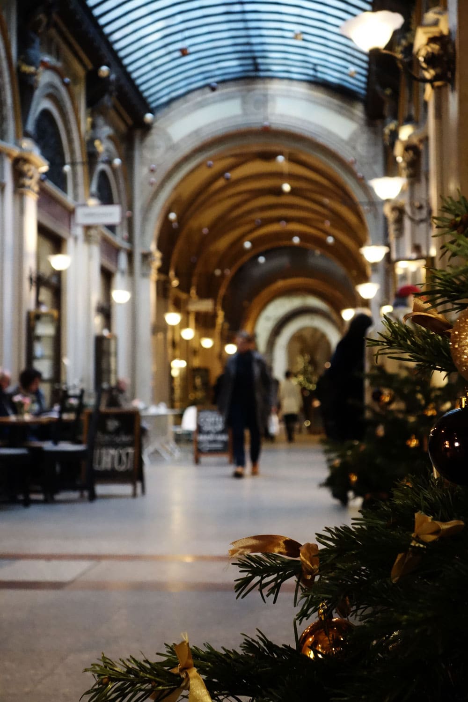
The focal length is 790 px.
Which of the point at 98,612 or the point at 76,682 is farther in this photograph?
the point at 98,612

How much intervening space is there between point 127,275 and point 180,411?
498 centimetres

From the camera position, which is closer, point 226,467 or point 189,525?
point 189,525

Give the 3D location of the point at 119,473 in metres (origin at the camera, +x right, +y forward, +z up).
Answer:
(-1.17, 8.08, -1.25)

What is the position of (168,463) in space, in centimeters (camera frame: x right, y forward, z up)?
(-107, 1294, -184)

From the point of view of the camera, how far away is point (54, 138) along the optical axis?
46.3 ft

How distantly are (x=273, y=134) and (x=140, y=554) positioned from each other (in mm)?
15431

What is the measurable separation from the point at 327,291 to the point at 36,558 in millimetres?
35807

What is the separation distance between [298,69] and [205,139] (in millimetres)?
2632

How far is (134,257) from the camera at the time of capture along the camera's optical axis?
1859 cm

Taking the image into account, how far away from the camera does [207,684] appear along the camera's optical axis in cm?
110

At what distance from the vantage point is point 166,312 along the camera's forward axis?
72.1ft

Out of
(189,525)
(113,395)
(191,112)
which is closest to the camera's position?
(189,525)

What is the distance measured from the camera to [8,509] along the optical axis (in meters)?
7.09

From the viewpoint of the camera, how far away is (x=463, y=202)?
987 mm

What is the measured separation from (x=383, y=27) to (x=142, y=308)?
40.1 feet

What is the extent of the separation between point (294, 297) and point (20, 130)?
31.8m

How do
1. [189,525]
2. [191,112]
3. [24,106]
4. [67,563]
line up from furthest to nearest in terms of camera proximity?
[191,112]
[24,106]
[189,525]
[67,563]

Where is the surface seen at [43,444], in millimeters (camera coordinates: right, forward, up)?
(-1967, 8188, -965)

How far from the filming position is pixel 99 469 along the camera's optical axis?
809 cm

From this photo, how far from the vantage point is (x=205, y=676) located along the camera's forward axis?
117 cm

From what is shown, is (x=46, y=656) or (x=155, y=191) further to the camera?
(x=155, y=191)

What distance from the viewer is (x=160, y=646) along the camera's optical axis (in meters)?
2.62
